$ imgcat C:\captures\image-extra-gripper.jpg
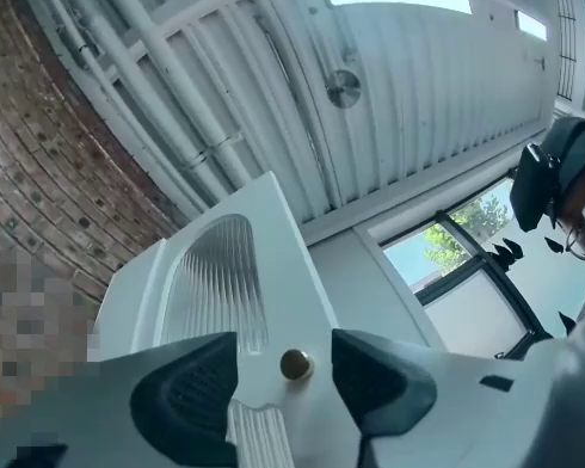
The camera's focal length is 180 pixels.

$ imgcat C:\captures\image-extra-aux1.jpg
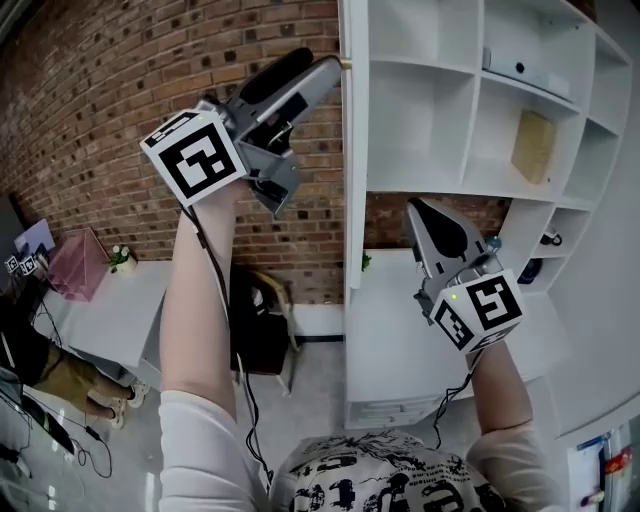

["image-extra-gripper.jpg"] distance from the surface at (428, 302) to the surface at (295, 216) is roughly 1.52 m
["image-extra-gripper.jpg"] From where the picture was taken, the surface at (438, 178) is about 1.64 m away.
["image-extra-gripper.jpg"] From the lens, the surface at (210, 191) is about 1.02 m away.
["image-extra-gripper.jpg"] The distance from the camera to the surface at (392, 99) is 1.27 m.
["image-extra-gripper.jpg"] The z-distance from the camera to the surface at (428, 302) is 1.34 m.
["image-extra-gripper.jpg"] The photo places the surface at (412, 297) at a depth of 1.18 m.
